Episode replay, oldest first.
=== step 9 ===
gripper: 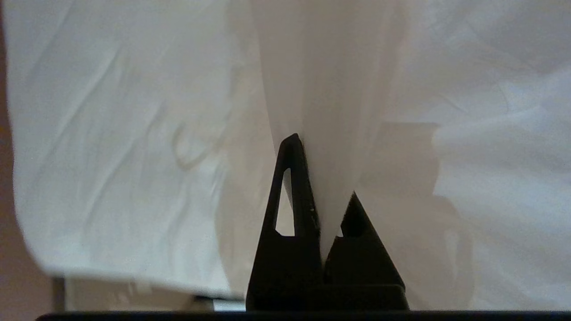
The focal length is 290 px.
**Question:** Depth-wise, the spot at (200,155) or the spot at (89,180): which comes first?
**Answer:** The spot at (200,155).

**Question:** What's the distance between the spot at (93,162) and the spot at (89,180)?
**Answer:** 2.3 centimeters.

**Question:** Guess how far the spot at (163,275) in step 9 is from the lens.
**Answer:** 34.0 centimeters.

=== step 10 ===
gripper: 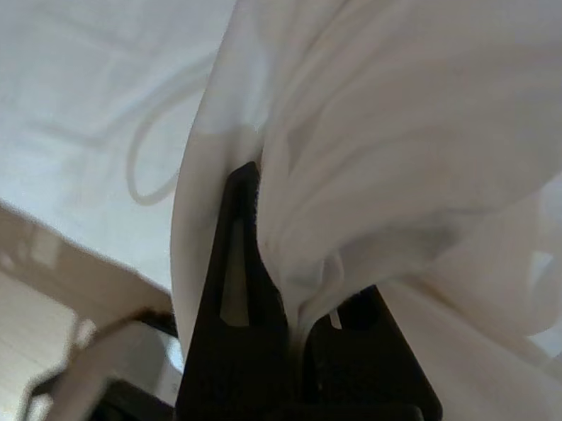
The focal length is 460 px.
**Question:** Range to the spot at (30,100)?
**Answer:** 31.4 centimeters.

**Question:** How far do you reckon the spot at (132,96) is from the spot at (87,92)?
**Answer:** 3.8 centimeters.

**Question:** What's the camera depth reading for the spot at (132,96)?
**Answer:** 27.9 centimeters.

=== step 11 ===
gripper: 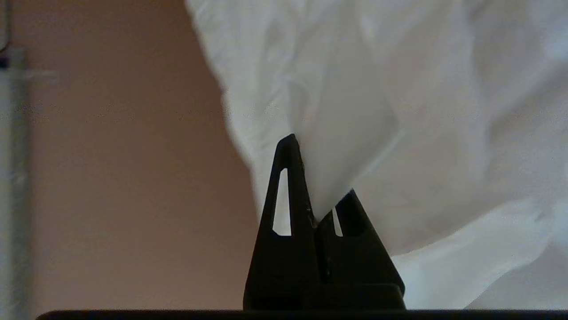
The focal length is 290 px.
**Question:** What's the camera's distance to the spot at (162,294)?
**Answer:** 109.7 centimeters.

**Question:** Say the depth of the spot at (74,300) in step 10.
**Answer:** 106.0 centimeters.

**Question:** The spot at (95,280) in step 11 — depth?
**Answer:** 100.6 centimeters.

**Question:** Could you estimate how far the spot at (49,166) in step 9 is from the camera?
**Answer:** 39.2 centimeters.

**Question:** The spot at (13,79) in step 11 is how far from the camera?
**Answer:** 92.8 centimeters.

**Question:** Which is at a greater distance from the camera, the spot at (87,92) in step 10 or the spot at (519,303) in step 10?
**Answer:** The spot at (87,92) in step 10.

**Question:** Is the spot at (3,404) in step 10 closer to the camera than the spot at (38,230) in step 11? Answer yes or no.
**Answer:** No.

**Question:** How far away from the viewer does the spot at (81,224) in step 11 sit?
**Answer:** 99.1 centimeters.

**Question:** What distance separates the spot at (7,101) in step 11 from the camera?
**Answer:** 91.8 centimeters.

